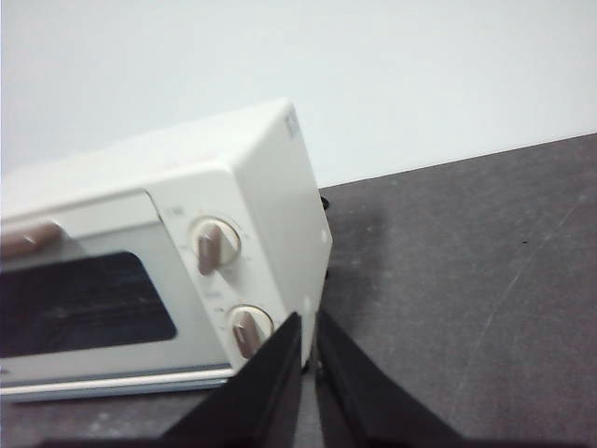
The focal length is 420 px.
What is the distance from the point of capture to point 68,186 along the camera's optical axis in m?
0.33

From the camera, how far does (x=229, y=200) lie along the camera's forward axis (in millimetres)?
276

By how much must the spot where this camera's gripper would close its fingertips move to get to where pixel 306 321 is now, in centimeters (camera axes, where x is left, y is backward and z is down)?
(0.1, -22.8, 5.3)

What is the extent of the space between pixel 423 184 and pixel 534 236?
0.23 meters

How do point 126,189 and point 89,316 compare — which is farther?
point 89,316

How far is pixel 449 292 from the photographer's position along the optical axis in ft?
1.35

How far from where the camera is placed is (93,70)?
2.353ft

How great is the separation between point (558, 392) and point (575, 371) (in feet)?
0.08

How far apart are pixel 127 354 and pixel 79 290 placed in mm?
71

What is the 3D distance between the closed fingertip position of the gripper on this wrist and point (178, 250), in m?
0.20

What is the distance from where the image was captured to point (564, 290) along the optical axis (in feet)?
1.22

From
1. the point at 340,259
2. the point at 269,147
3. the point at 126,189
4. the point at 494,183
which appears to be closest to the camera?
the point at 126,189

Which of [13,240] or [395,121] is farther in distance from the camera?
[395,121]

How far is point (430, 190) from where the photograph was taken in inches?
24.88

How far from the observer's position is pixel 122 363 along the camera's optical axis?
1.230 feet

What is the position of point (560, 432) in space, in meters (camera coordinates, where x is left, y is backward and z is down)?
(-0.160, -0.264, 0.132)

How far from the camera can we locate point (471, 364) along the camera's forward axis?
1.081ft

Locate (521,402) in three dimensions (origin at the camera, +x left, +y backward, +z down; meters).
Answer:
(-0.148, -0.290, 0.123)

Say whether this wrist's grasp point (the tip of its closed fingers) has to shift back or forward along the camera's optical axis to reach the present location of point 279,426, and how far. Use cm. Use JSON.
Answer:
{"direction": "back", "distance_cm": 4.1}

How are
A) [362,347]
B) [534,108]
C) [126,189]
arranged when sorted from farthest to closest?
[534,108] > [362,347] > [126,189]

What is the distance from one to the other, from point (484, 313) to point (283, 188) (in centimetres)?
21.0

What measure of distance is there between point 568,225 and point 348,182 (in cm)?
36.8

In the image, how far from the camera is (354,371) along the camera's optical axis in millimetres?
85

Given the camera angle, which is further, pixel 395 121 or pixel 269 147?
pixel 395 121

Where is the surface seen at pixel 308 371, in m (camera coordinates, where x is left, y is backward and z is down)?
(-0.002, -0.369, 0.130)

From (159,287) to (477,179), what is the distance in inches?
19.08

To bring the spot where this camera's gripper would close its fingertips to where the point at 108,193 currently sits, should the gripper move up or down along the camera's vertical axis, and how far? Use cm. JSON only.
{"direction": "up", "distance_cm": 5.0}
